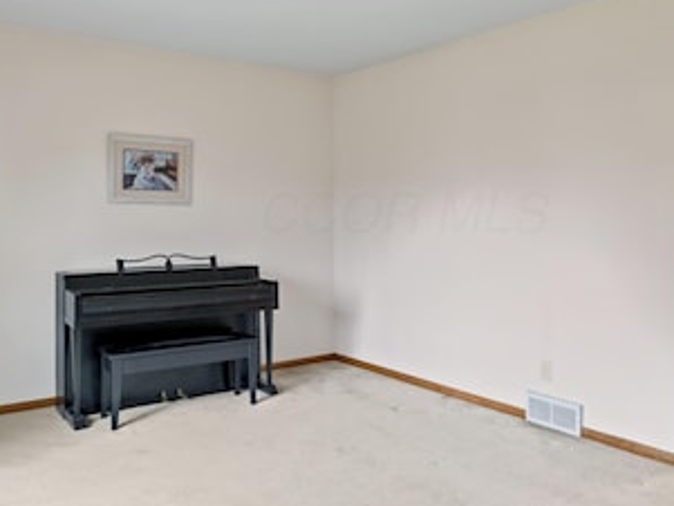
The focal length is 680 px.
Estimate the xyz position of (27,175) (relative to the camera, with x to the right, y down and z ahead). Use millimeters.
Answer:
(-1921, -499, 4473)

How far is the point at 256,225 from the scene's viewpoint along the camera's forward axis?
17.7 feet

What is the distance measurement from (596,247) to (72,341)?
3132 millimetres

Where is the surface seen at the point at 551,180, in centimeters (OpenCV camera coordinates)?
(127, -43, 386)

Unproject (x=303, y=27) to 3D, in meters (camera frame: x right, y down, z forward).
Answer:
(-0.20, -1.41, 4.22)

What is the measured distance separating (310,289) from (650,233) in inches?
117

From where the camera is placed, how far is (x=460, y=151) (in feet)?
14.9

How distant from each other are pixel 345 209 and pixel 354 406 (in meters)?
1.81

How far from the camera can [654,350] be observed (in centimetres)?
335

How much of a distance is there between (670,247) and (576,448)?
1.17 m

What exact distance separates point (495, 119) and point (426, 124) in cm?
68

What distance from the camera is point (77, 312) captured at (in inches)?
162

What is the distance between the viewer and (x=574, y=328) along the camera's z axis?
3.76 meters

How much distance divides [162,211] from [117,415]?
59.2 inches

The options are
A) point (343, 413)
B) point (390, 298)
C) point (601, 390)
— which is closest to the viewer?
point (601, 390)

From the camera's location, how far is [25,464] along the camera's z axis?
3.56 m

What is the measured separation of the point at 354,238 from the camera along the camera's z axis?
18.2 feet

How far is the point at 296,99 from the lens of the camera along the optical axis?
18.2ft

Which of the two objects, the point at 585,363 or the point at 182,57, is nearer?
the point at 585,363

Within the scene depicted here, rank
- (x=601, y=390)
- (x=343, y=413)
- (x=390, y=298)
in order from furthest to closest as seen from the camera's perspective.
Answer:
(x=390, y=298) → (x=343, y=413) → (x=601, y=390)

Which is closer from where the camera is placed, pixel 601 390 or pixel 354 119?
pixel 601 390

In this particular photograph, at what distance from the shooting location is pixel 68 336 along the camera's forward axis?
176 inches

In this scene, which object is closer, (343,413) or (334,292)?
(343,413)
